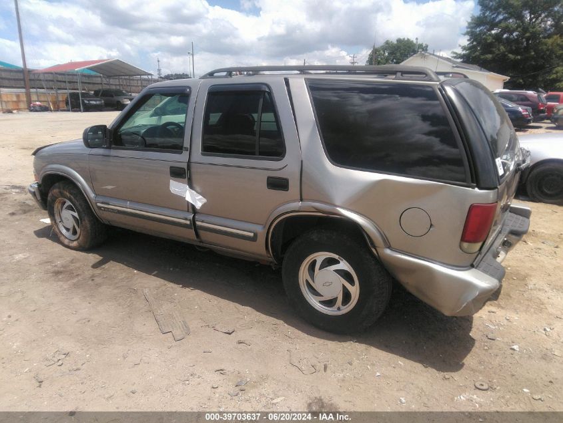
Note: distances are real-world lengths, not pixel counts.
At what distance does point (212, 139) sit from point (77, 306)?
1.86 meters

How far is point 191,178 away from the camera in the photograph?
135 inches

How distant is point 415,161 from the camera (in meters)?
2.51

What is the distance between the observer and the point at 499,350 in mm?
2910

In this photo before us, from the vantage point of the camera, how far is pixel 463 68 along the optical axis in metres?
30.0

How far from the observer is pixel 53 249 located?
15.3ft

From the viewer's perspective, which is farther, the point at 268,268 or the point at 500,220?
the point at 268,268

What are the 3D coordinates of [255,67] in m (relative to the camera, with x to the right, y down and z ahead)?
(-0.22, -1.19, 3.35)

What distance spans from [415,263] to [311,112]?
126cm

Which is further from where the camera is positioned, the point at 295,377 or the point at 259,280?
the point at 259,280

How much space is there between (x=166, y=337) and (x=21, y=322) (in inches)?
48.7

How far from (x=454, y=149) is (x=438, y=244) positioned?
0.59m

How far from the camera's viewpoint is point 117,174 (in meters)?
3.90

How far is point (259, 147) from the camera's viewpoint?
3.10 meters

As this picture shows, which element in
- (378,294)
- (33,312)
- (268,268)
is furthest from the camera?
(268,268)

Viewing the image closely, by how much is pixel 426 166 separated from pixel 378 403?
1.46 meters

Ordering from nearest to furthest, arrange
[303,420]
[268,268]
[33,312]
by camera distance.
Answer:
1. [303,420]
2. [33,312]
3. [268,268]

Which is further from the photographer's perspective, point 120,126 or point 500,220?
point 120,126

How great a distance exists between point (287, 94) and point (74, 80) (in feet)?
124

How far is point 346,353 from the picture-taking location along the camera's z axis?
9.41 feet

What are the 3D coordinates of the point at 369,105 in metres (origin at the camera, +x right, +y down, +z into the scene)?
(0.58, -0.71, 2.68)

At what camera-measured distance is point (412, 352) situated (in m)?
2.89

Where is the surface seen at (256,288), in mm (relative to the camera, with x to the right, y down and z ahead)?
(-236, 724, 3801)
